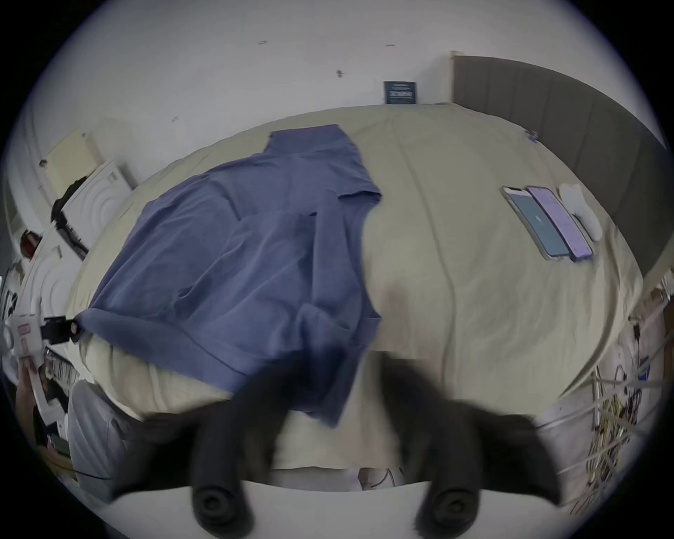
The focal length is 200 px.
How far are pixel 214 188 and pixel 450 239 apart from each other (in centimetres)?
41.2

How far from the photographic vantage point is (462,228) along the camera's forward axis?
0.198 m

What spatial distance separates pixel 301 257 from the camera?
21.8cm

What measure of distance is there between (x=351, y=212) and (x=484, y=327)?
186mm

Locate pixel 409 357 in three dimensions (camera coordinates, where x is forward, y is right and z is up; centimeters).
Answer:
(13.4, 5.4, -6.6)

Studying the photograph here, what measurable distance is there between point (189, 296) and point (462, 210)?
36.6cm

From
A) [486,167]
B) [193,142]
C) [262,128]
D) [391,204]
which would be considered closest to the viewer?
[391,204]

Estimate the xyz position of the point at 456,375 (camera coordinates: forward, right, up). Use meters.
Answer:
(0.119, 0.090, -0.080)

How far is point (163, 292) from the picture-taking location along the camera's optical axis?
197mm

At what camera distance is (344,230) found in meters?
0.224

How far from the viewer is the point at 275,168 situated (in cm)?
32.8

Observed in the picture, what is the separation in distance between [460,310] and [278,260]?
0.628ft

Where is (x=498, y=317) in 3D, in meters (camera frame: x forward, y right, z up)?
(0.136, 0.143, -0.042)

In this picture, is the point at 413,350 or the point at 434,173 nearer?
the point at 413,350

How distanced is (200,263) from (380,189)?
0.856 ft

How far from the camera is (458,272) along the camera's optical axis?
0.169 metres

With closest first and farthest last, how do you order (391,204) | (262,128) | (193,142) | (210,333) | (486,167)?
(210,333) < (391,204) < (486,167) < (262,128) < (193,142)

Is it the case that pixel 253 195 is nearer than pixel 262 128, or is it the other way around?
pixel 253 195

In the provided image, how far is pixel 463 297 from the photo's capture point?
0.506 feet

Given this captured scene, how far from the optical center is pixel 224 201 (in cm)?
28.4

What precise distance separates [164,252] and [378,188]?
13.35 inches

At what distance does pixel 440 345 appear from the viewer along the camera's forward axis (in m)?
0.135
